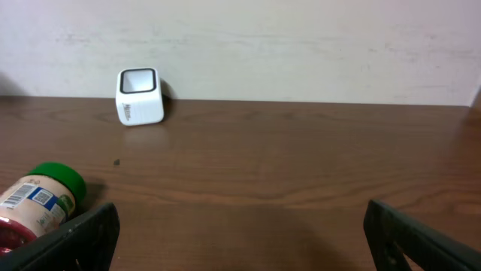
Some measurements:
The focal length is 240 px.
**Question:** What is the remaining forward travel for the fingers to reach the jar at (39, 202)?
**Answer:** 0.117 m

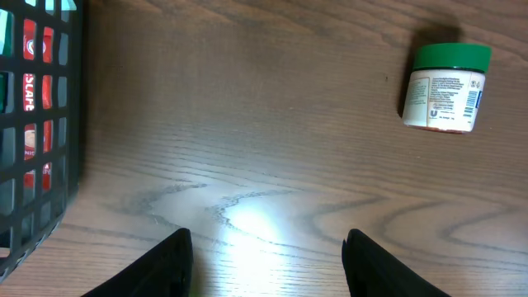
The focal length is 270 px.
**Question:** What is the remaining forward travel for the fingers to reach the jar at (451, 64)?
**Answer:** 0.191 m

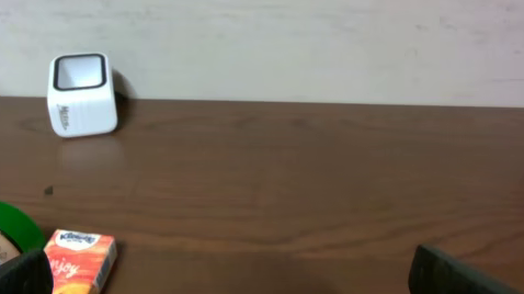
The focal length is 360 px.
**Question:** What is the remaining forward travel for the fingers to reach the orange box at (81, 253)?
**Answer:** 0.148 m

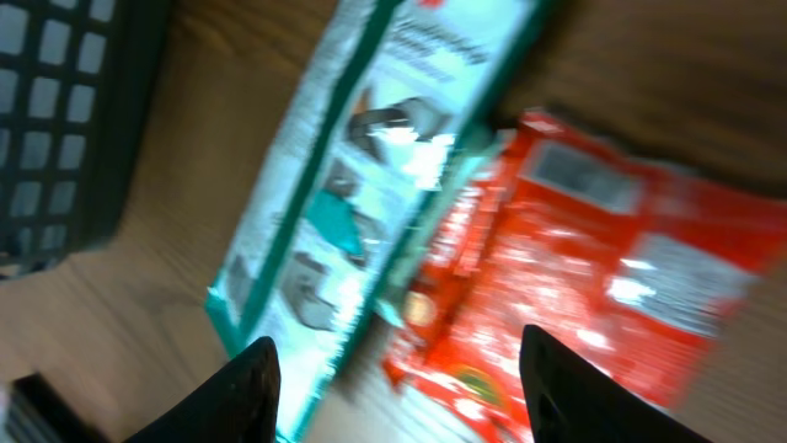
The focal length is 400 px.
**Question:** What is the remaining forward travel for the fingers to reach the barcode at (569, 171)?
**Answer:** 0.088 m

